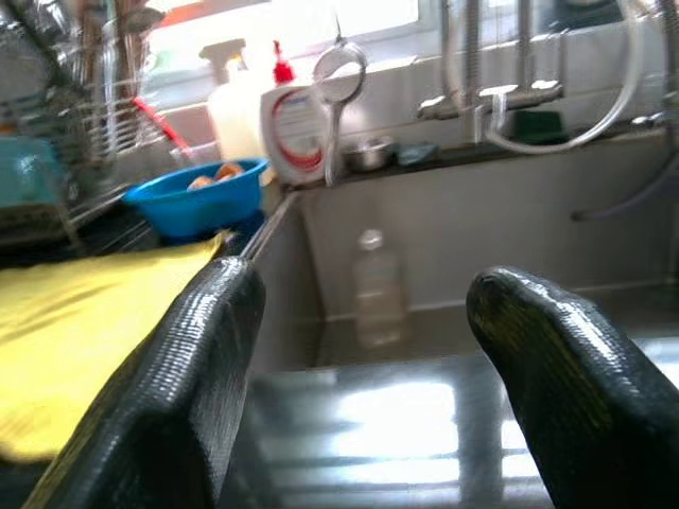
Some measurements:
Between point <340, 266> and point <187, 221>, the lens is nearest to point <187, 221>.
The distance from the camera to point <133, 319> minus the distance to point <519, 310> comes out to 8.3 inches.
The distance between the lens and point <313, 228> is 24.6 inches.
Measured from the camera, point <388, 428> is 6.6 inches away.
